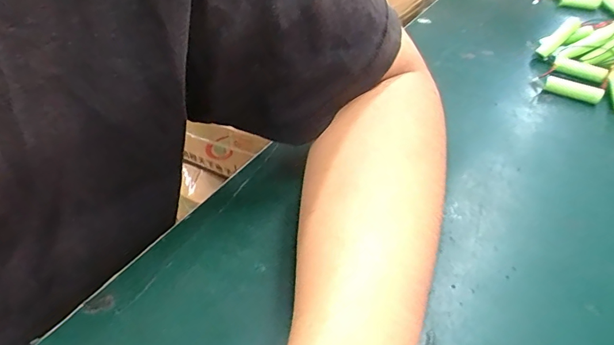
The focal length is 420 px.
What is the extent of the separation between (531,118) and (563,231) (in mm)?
140

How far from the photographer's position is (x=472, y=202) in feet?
0.978

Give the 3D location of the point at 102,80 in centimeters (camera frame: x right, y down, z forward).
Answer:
(-9.7, -4.4, 20.2)

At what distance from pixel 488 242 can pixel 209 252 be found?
18.1cm

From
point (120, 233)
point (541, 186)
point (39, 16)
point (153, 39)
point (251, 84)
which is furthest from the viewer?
point (541, 186)

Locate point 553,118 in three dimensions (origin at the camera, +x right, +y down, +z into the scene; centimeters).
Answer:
(22.9, -5.0, 39.5)

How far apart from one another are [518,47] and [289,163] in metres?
0.354

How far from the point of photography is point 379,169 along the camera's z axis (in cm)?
22.6

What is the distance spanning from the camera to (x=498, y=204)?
0.301m

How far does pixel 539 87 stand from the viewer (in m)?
0.430

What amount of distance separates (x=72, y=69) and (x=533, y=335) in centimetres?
26.8

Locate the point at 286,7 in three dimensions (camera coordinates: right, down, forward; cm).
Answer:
(-1.0, -8.2, 21.2)

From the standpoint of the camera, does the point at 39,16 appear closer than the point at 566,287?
Yes

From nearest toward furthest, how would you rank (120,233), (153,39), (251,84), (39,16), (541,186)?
(39,16), (153,39), (251,84), (120,233), (541,186)

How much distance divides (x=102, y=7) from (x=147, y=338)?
16.0cm

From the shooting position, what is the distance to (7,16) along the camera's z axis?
0.544 feet

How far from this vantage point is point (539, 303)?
0.247m

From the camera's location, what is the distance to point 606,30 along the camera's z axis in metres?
0.468

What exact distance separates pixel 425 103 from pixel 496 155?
0.113 m

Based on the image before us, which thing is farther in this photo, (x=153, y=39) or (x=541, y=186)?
(x=541, y=186)

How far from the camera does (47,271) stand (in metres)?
0.250

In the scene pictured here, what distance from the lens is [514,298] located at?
0.250 meters

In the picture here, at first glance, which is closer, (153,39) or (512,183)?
(153,39)
